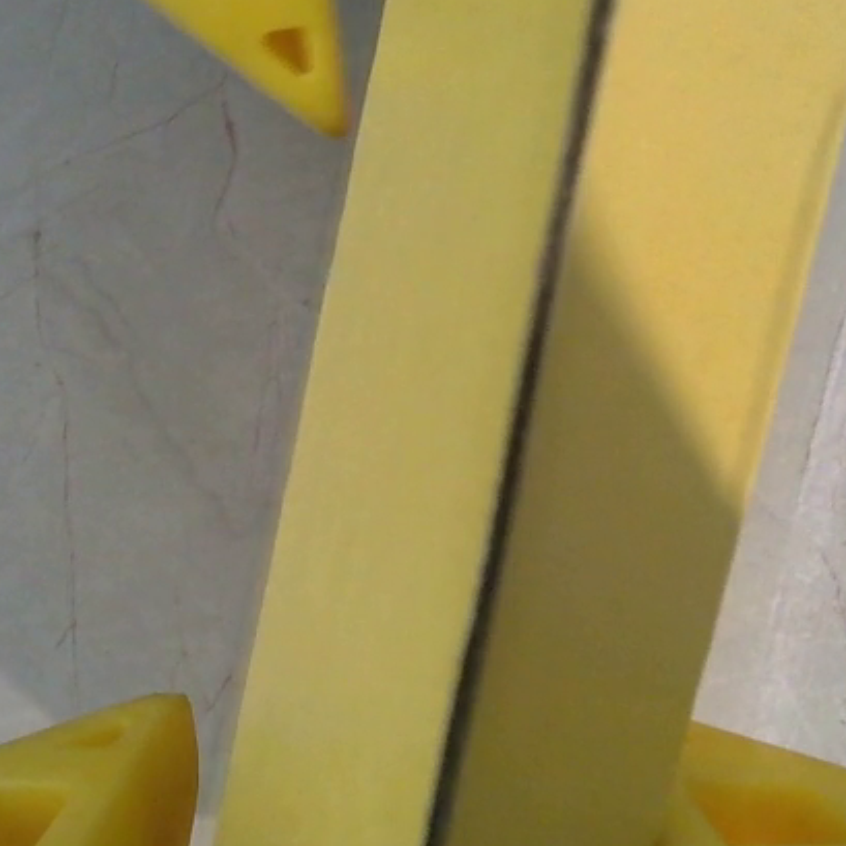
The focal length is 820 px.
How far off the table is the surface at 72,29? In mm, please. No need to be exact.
0
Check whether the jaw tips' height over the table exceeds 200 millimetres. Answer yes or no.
no
